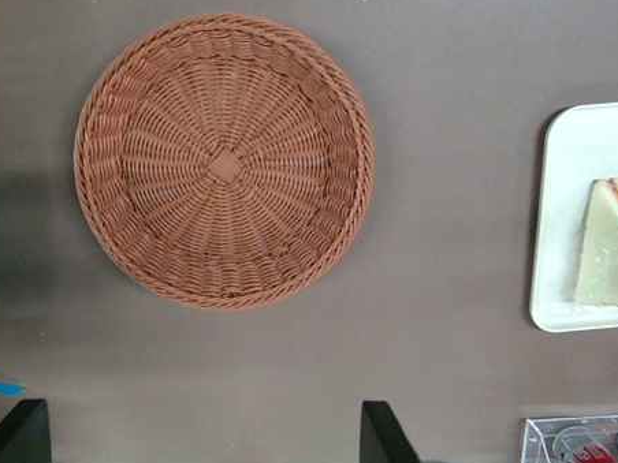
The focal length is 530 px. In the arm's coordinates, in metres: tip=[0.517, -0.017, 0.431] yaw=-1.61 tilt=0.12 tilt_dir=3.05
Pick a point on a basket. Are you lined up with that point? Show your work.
Basket: at (224, 161)
Spot straight below the gripper: (236, 177)
Offset right in the image ~ -0.013 m
Offset up in the image ~ 0.016 m
Image right, in the arm's axes = (cos(yaw), sin(yaw)) = (cos(-1.61), sin(-1.61)) = (-0.039, -0.999)
Image up, in the arm's axes = (-sin(yaw), cos(yaw)) = (0.999, -0.039)
Move = offset right * image right + offset up * image up = -0.013 * (-0.039, -0.999) + 0.016 * (0.999, -0.039) = (0.016, 0.012) m
Goal = tip + move = (0.517, -0.017) + (0.016, 0.012) = (0.533, -0.005) m
Length of the move = sqrt(0.016**2 + 0.012**2) = 0.02000 m
Lined up (within 0.02 m)? 0.02000 >= 0.02, so no
